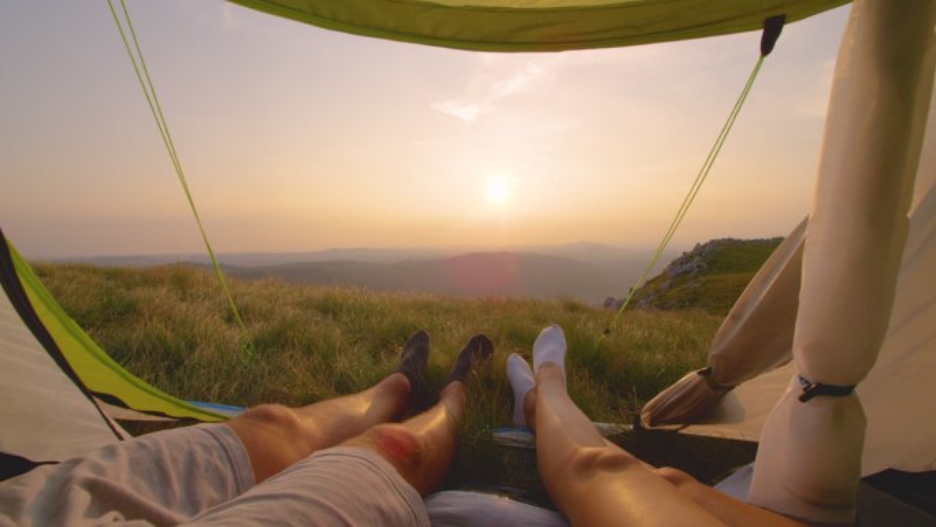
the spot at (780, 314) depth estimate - 42.7 in
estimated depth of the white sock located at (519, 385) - 53.6 in
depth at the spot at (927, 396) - 36.9 in
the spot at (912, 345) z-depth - 37.7 in
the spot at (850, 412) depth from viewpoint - 28.2 in
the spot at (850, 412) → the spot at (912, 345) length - 15.7 in
